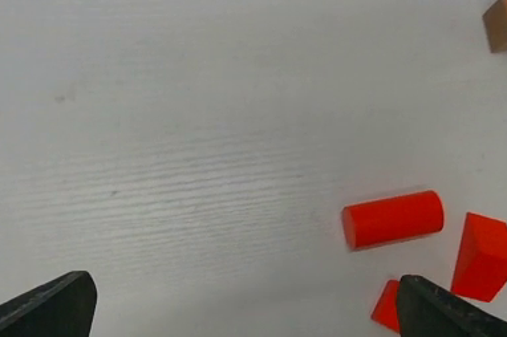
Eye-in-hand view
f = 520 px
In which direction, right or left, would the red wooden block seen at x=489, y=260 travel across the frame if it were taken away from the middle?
Right.
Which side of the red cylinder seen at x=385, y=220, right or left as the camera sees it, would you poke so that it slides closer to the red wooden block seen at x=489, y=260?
Left.
